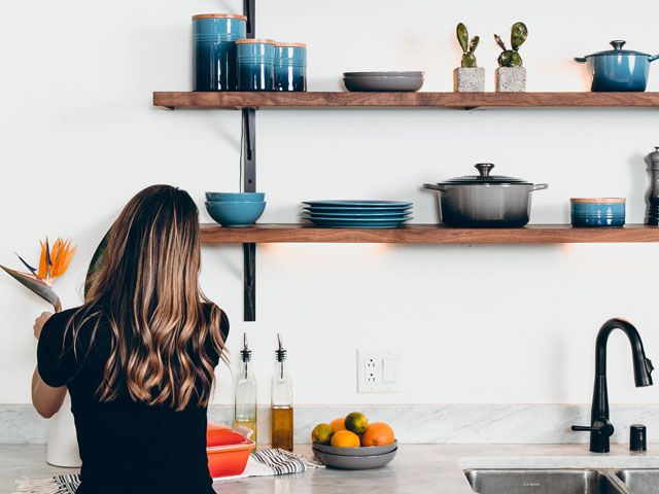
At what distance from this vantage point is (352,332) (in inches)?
105

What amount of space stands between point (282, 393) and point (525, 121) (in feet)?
3.25

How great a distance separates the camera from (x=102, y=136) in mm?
2646

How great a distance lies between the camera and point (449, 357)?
106 inches

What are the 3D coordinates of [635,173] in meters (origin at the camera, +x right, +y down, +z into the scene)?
(0.84, -0.20, 2.67)

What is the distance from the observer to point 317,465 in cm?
244

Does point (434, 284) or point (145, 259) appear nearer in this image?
point (145, 259)

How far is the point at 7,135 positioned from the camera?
2648 mm

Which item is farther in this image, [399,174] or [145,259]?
[399,174]

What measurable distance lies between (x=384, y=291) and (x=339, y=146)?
0.42 meters

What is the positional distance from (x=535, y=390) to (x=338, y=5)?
119 centimetres

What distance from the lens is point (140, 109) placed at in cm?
264

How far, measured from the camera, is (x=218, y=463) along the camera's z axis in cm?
232

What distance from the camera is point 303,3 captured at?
8.63 feet

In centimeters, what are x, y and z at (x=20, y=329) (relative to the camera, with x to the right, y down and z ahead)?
(-85, 23, 267)

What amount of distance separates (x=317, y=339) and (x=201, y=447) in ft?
2.42

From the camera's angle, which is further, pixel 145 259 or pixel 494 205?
pixel 494 205

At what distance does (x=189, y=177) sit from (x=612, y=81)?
1.14 metres

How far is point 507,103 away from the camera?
2.43 metres

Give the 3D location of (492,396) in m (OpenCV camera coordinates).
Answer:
(0.45, 0.41, 2.68)

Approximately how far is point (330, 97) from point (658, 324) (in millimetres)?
1112
